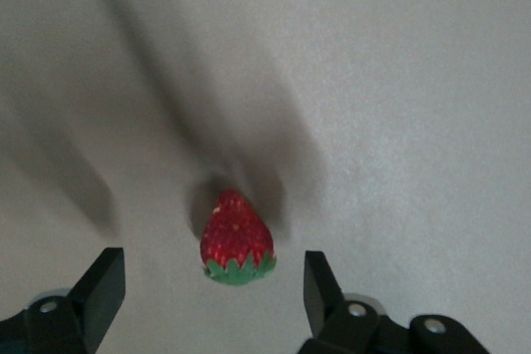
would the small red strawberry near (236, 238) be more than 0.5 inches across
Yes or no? yes
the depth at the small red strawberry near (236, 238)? about 0.148 meters
